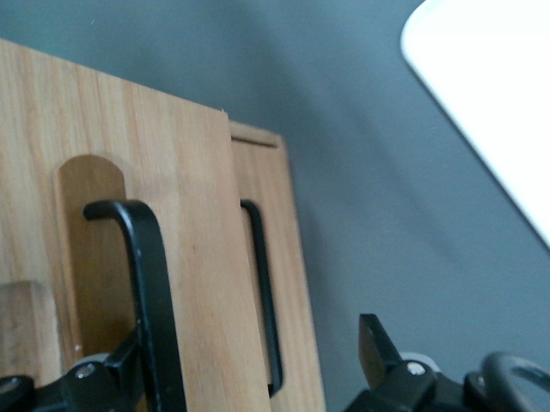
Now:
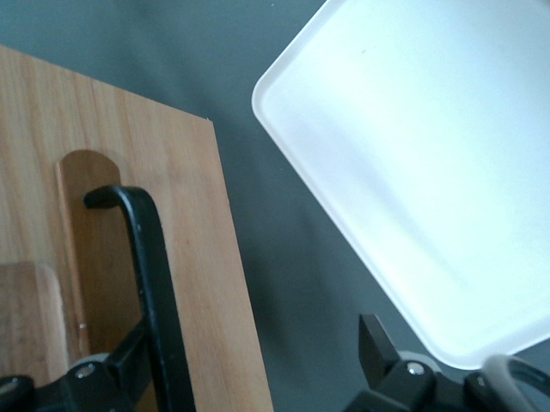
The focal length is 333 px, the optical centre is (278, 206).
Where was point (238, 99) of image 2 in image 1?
[382, 33]
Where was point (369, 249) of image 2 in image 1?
out of view
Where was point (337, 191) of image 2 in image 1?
[524, 159]
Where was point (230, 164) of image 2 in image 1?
[362, 116]
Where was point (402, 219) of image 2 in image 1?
out of view
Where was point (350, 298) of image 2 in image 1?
[523, 294]
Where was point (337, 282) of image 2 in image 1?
[506, 274]
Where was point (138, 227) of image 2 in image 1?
moved
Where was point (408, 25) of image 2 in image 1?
out of view
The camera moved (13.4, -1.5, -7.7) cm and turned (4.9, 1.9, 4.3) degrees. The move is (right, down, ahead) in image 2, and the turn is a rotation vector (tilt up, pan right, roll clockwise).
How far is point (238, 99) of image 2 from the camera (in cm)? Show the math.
Match in image 1: (382, 33)
Lens distortion: small
Without the rotation = (382, 33) rotated by (-4.9, -1.9, -4.3) degrees = (355, 63)
Disparity in x = 355 - 238 = 117 px
Pixels from centre = 355 - 278 = 77 px
Depth = (focal length × move right - pixels from centre × move ahead) / disparity = (333 × 13.4 - 77 × (-7.7)) / 117 = (4462.2 - (-592.9)) / 117 = 5055.1 / 117 = 43.2 cm
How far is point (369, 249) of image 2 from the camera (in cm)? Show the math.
Match in image 1: out of view, so can't triangulate
Depth ≈ 35.4 cm
